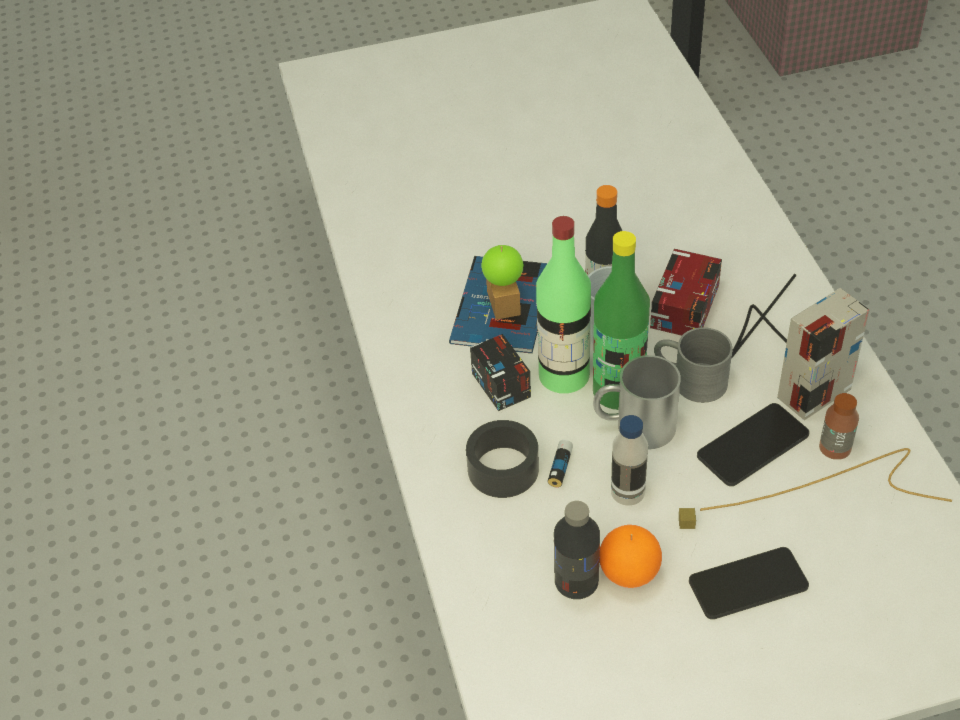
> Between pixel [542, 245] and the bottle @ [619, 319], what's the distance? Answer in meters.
Pixel [542, 245] and the bottle @ [619, 319] are 0.41 m apart.
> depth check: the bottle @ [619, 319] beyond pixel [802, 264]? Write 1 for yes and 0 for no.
0
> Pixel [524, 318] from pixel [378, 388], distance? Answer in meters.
Between pixel [524, 318] and pixel [378, 388], the distance is 0.25 m.
